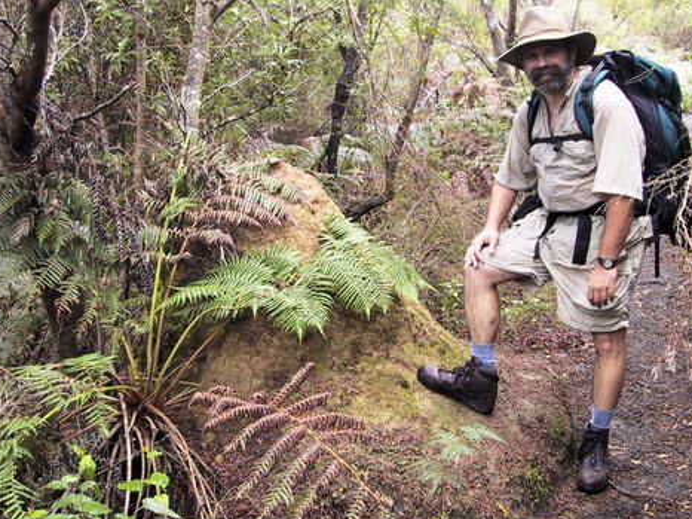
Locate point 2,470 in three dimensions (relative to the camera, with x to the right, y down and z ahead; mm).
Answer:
(-1580, 968, 2891)

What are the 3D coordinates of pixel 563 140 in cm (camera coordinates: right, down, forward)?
(130, -71, 364)

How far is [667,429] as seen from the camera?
4473mm

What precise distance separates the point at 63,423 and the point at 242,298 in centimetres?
114

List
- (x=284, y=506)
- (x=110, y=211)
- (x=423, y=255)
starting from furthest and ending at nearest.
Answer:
1. (x=423, y=255)
2. (x=110, y=211)
3. (x=284, y=506)

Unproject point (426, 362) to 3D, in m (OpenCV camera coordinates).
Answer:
(0.54, 0.68, 4.12)

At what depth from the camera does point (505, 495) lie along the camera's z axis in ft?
11.0

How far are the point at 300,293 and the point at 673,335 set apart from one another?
2.08 m

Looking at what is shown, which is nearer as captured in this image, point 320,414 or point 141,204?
point 320,414

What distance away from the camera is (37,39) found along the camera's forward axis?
344cm

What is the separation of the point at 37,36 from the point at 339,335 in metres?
2.48

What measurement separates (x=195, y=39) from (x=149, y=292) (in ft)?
7.15

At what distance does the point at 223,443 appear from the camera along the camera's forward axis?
3466 millimetres

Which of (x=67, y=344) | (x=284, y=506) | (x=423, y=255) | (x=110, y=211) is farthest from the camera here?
(x=423, y=255)

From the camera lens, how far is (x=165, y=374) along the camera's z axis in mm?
3723

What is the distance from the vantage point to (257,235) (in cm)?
423

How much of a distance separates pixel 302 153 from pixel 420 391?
484 cm

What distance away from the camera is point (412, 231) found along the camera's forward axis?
664cm

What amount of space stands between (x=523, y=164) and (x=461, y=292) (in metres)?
2.66

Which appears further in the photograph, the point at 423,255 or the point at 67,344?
the point at 423,255

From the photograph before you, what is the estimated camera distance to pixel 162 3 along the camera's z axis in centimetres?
615

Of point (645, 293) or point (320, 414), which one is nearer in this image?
point (320, 414)

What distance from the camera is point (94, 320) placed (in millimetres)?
4188
